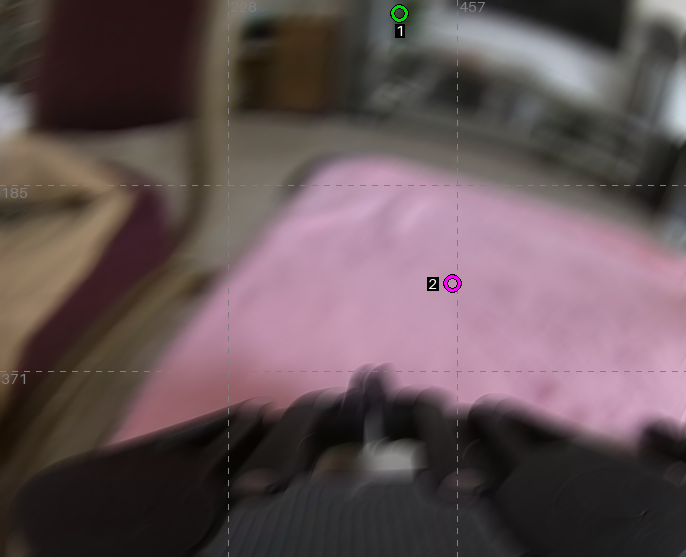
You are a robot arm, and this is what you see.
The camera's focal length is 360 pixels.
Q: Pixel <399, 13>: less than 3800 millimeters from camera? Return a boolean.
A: True
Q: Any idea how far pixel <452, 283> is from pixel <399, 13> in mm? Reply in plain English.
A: The distance is about 2159 millimeters.
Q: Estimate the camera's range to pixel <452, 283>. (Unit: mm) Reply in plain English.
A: It's 264 millimeters away.
